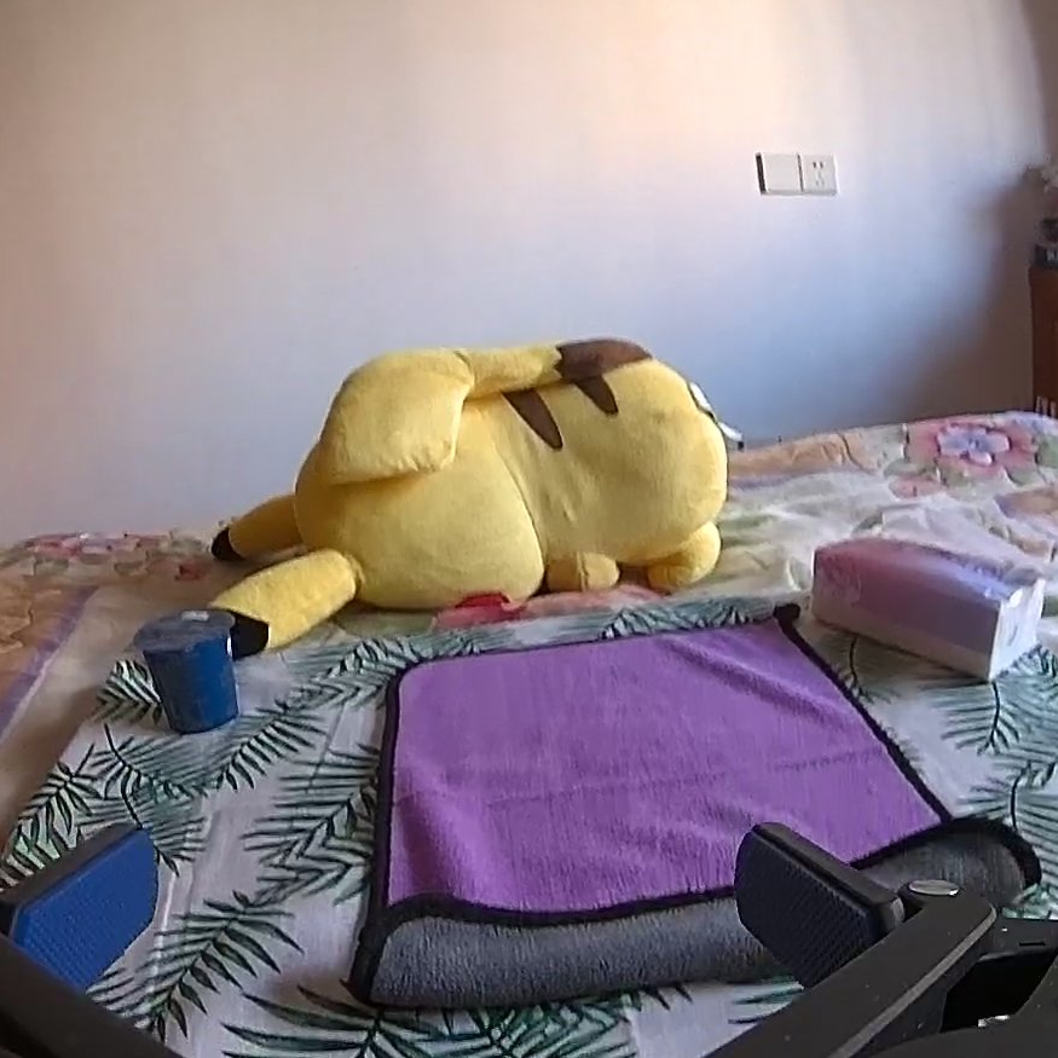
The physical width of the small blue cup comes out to 5.7 cm.
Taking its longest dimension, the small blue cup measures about 8.1 cm.
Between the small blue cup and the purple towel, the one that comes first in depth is the purple towel.
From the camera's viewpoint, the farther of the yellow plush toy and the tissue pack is the yellow plush toy.
